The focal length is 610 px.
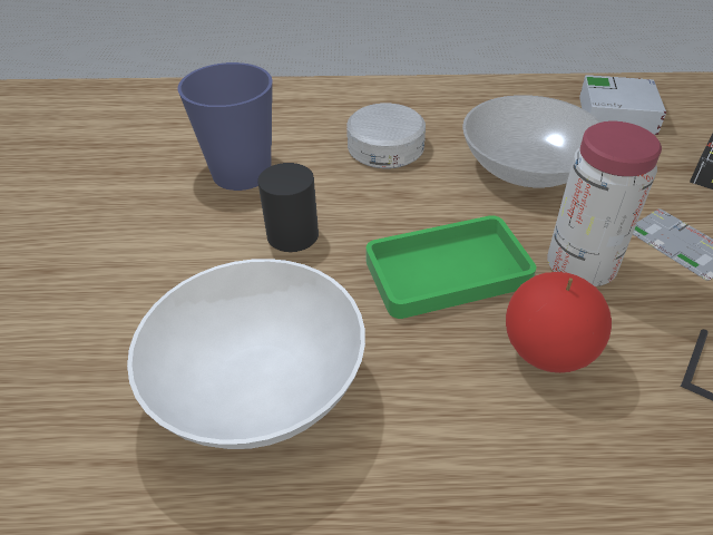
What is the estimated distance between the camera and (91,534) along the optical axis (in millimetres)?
377

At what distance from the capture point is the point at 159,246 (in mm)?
565

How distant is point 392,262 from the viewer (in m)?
0.54

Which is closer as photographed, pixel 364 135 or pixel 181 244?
pixel 181 244

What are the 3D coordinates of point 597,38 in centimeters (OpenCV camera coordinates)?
(99.0, -94.0, 245.5)

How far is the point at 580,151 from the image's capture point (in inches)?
17.83

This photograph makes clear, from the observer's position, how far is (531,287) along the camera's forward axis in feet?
1.42

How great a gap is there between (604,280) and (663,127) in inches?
11.80

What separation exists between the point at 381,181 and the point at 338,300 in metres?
0.21

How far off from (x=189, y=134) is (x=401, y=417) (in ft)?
1.44

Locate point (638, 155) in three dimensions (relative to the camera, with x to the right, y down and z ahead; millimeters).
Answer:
(202, -80, 428)

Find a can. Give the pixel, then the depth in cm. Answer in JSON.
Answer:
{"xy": [386, 135], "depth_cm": 63.0}

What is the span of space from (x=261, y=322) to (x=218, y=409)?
7.8 cm

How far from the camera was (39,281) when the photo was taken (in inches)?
21.10

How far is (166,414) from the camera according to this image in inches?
15.79

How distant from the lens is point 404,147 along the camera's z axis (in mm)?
629

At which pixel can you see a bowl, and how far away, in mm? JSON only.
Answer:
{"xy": [527, 138], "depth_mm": 671}

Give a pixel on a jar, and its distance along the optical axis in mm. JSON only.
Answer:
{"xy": [603, 200], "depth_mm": 448}

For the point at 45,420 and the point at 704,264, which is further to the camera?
the point at 704,264
